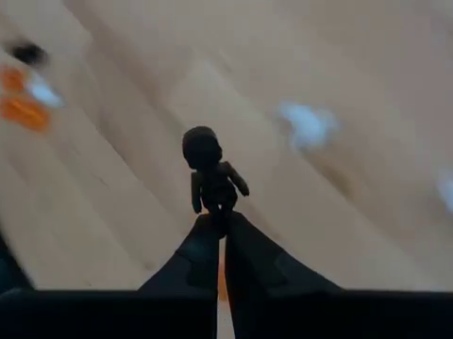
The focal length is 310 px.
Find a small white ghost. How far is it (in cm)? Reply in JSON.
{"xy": [313, 121], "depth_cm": 16.8}
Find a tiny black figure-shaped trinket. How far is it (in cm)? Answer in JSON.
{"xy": [217, 178], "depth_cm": 10.0}
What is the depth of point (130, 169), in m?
0.219
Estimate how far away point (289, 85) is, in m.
0.173
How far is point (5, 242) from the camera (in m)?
0.278
